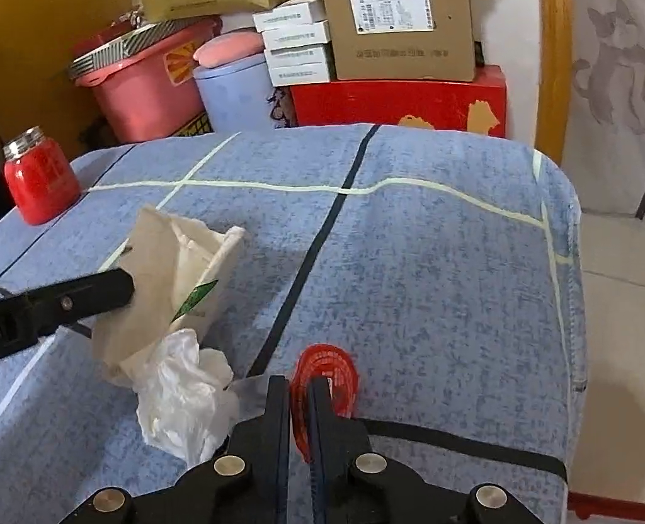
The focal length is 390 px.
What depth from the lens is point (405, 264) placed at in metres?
0.208

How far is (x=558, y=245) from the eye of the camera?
22.6 centimetres

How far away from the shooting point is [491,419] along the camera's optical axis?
0.136 metres

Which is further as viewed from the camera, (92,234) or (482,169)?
(92,234)

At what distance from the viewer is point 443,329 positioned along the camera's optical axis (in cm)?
17.2

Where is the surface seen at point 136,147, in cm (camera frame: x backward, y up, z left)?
(-44.8, 15.4, 23.7)

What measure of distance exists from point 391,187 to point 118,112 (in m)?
0.700

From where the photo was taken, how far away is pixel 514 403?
0.462 feet

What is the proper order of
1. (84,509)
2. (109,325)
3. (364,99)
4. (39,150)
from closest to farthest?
(84,509), (109,325), (39,150), (364,99)

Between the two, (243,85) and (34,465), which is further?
(243,85)

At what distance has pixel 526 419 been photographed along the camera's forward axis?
0.135 metres

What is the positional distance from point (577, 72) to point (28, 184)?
46.47 inches

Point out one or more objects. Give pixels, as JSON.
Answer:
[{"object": "red-printed clear wrapper", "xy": [328, 373]}]

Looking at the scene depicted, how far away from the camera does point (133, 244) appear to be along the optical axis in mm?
178

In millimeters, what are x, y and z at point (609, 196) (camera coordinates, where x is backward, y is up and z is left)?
(-957, 224, -899)

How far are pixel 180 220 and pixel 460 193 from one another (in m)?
0.182

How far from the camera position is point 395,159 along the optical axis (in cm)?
29.7

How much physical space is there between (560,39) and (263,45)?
22.95 inches
